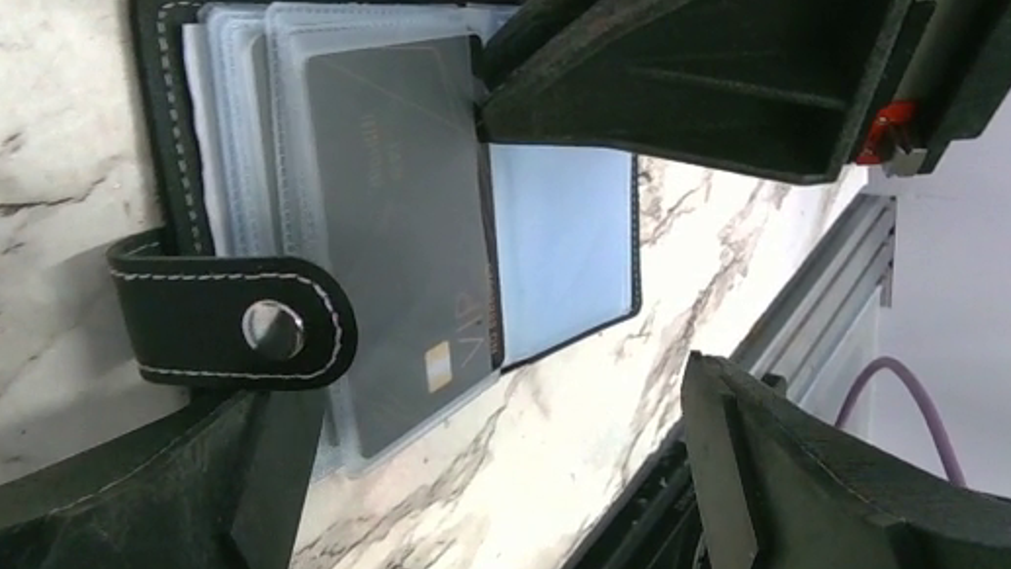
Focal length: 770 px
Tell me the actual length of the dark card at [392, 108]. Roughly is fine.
Looks like 8 cm.

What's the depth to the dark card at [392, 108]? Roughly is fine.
Around 16 cm.

